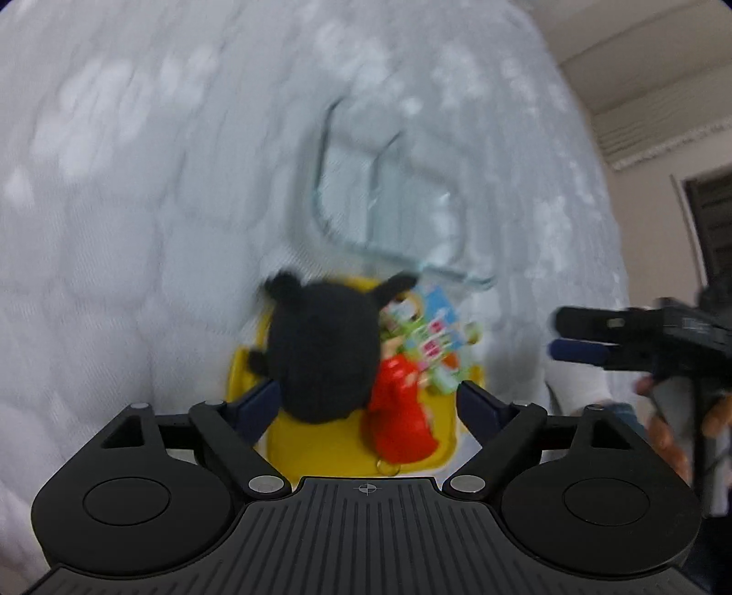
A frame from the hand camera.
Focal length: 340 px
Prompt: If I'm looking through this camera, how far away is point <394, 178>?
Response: It's 32.1 centimetres away.

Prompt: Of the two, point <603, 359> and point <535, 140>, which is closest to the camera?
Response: point <603, 359>

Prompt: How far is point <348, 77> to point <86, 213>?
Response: I get 29.2 centimetres.

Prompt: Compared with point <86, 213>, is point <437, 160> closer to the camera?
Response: No.

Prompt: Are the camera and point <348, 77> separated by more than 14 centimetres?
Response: Yes.

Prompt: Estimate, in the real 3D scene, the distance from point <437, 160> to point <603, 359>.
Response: Around 27.1 centimetres.

